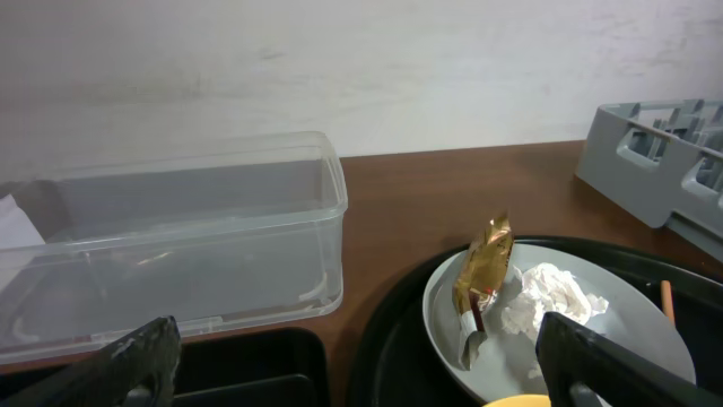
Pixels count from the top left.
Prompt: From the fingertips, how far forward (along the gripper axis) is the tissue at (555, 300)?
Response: ~16.4 centimetres.

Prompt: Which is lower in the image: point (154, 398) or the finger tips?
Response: Point (154, 398).

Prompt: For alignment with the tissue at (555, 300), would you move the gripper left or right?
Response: Right.

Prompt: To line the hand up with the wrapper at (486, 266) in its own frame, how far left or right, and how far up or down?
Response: Right by 11.0 centimetres and down by 11.8 centimetres.

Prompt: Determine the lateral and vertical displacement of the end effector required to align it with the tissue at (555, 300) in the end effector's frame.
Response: Right by 15.9 centimetres and down by 13.0 centimetres.

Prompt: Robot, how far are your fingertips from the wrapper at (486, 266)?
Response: ~25.3 centimetres.

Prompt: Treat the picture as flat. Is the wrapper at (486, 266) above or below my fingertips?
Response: Above.

